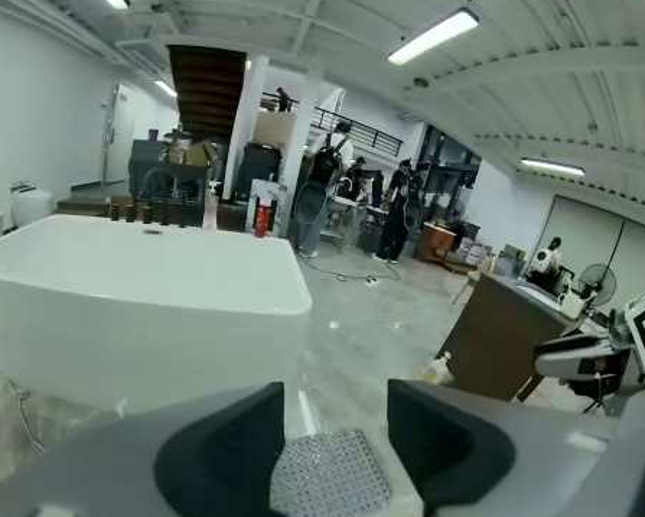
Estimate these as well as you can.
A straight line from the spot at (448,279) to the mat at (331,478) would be 3.84 m long.
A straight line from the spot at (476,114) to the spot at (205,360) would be 4.55 m long.
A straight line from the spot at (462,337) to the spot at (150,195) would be 3.80 m long.
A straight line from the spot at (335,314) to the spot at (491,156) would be 5.41 m long.
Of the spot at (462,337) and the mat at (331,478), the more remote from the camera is the spot at (462,337).
